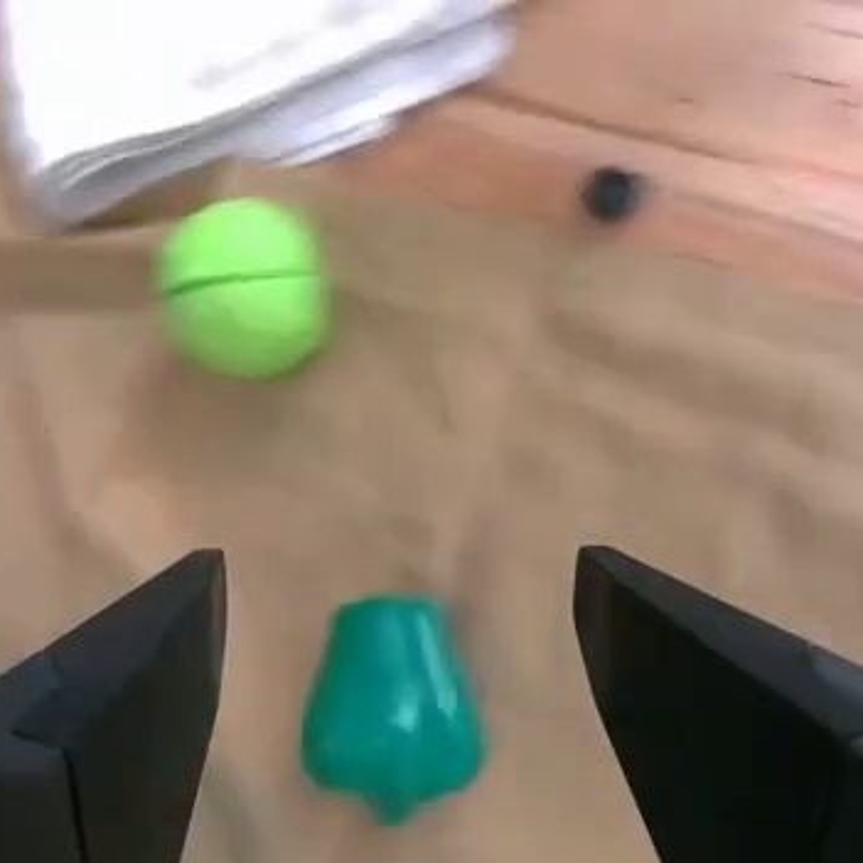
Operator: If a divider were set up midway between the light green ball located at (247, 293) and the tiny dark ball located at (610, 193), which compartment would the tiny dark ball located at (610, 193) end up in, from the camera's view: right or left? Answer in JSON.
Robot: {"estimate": "right"}
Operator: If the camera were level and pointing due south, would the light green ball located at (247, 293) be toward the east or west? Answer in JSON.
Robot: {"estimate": "east"}
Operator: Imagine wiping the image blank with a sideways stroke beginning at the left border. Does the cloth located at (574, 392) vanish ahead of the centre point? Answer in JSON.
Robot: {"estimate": "no"}
